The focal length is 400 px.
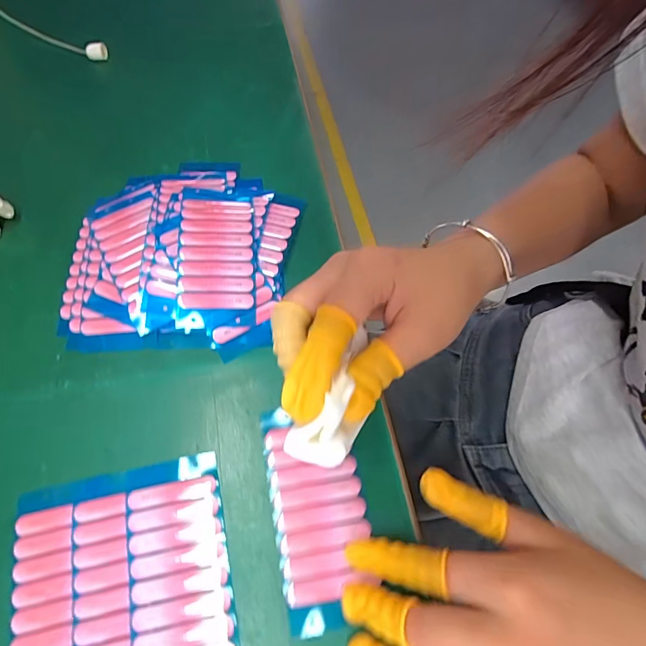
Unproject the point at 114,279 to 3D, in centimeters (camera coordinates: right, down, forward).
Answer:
(-15.3, -3.1, 27.5)

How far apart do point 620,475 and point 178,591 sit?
0.30 m

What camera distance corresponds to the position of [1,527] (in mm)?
215

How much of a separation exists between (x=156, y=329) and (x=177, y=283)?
36mm

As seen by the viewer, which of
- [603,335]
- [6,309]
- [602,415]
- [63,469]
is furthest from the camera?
[603,335]

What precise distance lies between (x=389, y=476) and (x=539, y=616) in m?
0.10

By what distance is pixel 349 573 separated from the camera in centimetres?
22.5

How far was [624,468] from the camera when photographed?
0.30 meters

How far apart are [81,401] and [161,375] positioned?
0.05 m

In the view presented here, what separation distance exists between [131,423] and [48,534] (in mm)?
74

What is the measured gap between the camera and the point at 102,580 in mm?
210

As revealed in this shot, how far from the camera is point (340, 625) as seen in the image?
214mm

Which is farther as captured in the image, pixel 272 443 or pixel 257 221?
pixel 257 221

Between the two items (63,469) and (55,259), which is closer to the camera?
(63,469)

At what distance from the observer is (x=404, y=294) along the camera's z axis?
0.639 feet

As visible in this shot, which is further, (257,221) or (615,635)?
(257,221)

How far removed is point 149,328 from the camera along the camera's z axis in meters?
0.27

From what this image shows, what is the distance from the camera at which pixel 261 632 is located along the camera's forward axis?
0.21m

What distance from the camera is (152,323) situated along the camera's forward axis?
271 mm

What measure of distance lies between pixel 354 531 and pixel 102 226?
0.28 metres

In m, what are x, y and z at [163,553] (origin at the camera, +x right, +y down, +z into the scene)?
(-0.092, 0.131, 0.218)

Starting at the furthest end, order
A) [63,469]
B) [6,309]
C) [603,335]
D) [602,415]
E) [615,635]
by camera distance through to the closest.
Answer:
[603,335] > [602,415] > [6,309] > [63,469] > [615,635]

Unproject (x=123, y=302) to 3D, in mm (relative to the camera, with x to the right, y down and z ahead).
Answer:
(-144, -15, 271)
